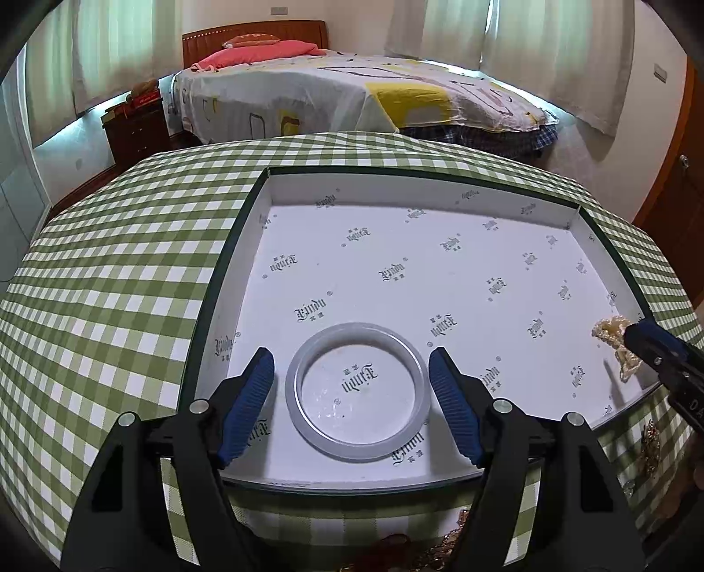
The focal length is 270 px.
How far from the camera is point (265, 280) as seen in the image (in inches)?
6.57

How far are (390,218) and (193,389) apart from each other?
184 mm

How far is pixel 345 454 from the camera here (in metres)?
0.10

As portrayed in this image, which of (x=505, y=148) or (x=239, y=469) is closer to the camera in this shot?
(x=239, y=469)

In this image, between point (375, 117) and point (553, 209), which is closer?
point (553, 209)

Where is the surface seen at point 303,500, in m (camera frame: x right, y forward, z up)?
(-0.021, 0.090, -0.096)

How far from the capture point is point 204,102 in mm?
882

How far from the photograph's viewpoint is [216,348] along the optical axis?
118 millimetres

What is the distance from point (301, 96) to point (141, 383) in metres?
0.56

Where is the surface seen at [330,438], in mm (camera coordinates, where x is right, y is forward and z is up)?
(-10, 107, -69)

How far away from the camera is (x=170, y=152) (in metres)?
0.39

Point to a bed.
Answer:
[352, 97]

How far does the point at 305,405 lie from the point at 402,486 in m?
0.06

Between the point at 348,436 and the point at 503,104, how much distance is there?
1204 mm

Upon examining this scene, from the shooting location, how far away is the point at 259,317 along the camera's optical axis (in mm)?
150

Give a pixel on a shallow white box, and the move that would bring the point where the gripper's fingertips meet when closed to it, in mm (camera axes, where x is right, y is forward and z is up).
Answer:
(422, 187), offset (60, 84, 116)

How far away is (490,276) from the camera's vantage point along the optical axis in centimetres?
18.1

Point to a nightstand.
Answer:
[137,128]

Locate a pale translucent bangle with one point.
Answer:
(356, 329)

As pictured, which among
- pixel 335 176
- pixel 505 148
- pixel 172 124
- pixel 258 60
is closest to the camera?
pixel 335 176

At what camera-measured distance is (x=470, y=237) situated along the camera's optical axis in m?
0.21
